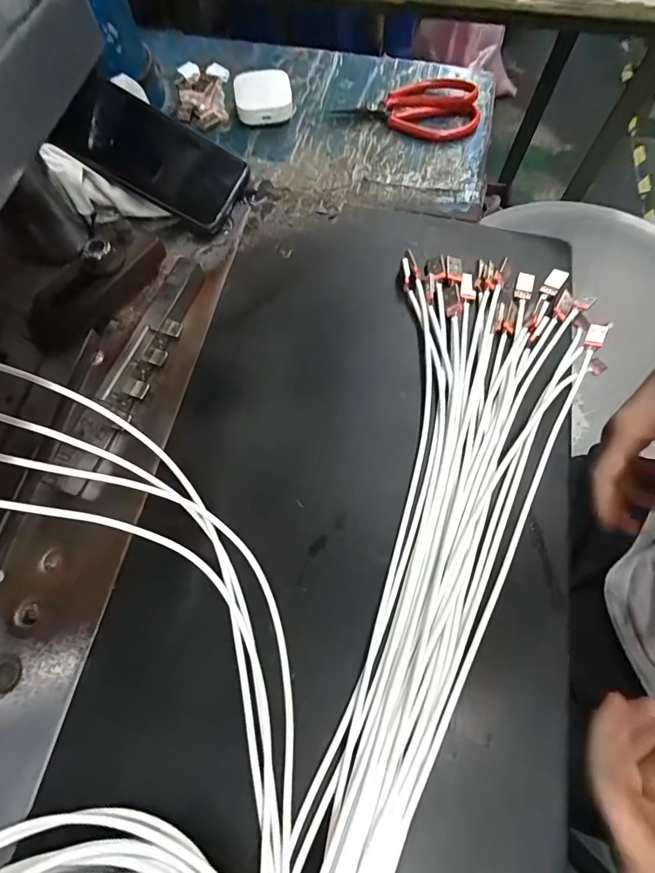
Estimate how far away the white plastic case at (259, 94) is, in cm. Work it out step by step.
Opposite edges: (234, 97), (292, 97)
Actual span ≈ 5.1 cm
Apparent span = 292 - 234 = 58 px
Focal length ≈ 410 px
Depth = focal length × actual span / apparent span = 410 × 5.1 / 58 = 36.1 cm
